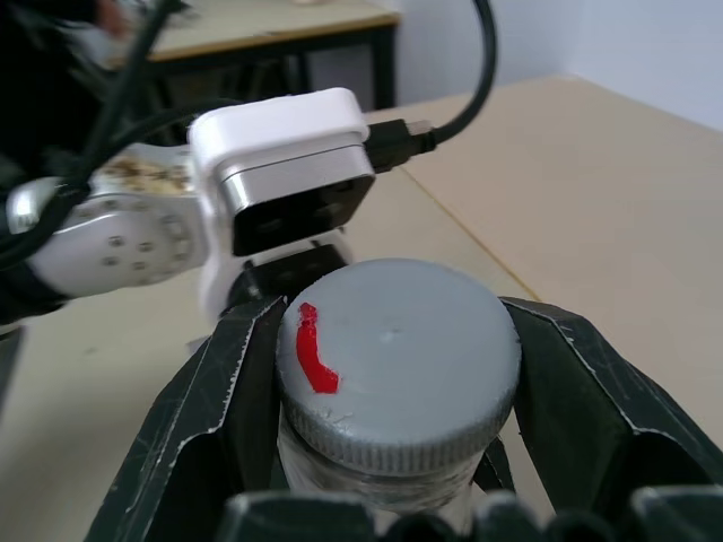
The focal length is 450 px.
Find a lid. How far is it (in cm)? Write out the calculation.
Position in the image: (395, 356)
Edges: (278, 367), (519, 367)
Apparent size = 519 − 278 = 241 px
Actual size ≈ 4.4 cm
Distance from the camera = focal length × actual size / apparent size = 450 × 4.4 / 241 = 8.2 cm
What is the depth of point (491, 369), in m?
0.079
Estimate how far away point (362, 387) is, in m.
0.078
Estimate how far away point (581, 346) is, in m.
0.070
